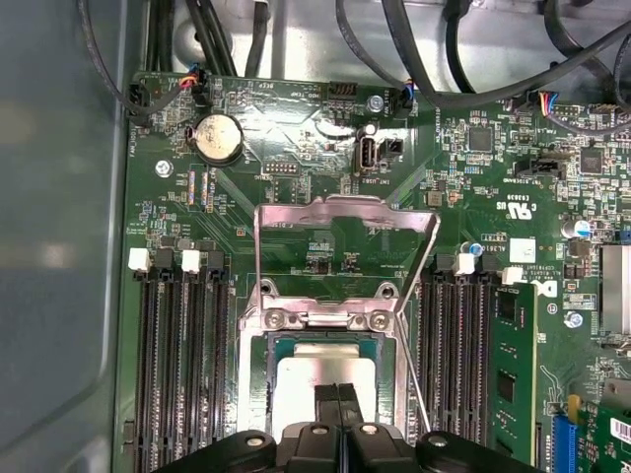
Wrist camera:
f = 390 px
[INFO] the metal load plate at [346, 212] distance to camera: 4.9 in
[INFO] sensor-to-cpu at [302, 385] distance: 6.6 in
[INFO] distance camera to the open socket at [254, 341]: 6.8 in
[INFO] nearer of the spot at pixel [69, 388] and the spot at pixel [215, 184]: The spot at pixel [69, 388]
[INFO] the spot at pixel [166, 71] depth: 7.4 in
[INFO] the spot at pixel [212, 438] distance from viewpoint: 6.6 in
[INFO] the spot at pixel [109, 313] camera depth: 6.4 in
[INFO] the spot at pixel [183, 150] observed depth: 6.9 in
